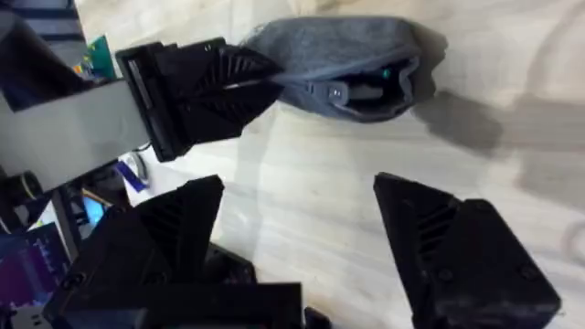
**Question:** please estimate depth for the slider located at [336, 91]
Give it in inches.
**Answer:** 10.4

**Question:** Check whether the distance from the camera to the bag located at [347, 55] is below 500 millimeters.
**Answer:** yes

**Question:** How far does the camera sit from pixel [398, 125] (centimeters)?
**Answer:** 32.8

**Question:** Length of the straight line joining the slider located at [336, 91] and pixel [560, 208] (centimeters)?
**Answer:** 19.0

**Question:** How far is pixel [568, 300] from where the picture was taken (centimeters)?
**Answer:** 26.4

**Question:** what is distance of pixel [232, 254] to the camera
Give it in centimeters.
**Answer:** 65.3

